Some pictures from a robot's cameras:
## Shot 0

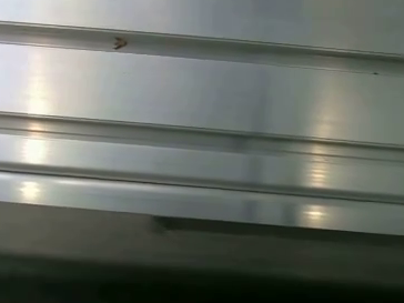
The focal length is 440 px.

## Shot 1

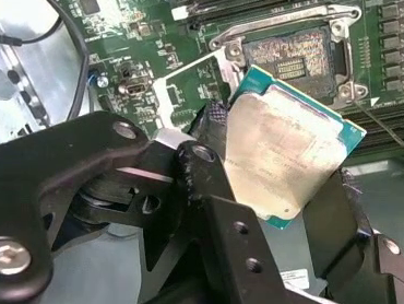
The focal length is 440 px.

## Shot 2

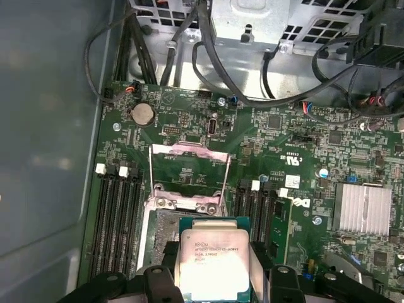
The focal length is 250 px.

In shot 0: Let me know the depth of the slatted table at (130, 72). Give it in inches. It's roughly 7.9 inches from the lens.
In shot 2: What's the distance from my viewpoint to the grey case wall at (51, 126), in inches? 6.5 inches.
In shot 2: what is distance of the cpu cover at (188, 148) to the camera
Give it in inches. The cpu cover at (188, 148) sits about 9.1 inches away.
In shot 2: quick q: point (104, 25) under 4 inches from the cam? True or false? false
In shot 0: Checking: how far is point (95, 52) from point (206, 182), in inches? ~3.0 inches
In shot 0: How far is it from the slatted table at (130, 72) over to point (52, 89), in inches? Close to 1.4 inches.
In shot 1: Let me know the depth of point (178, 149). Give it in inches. Point (178, 149) sits about 4.6 inches away.
